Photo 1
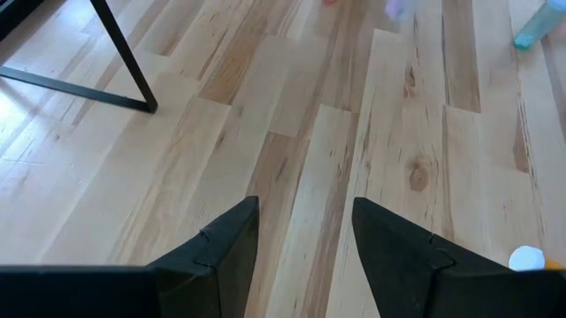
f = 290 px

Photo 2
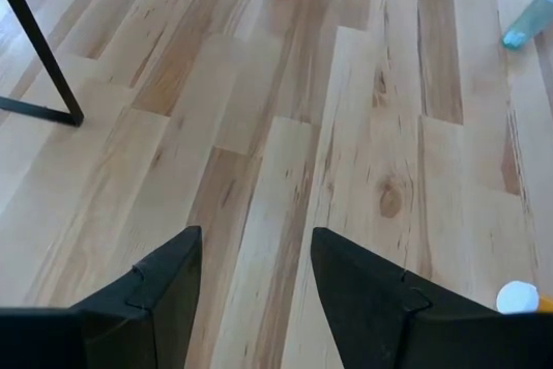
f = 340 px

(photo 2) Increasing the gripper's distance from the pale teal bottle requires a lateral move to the left.
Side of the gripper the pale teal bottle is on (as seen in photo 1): right
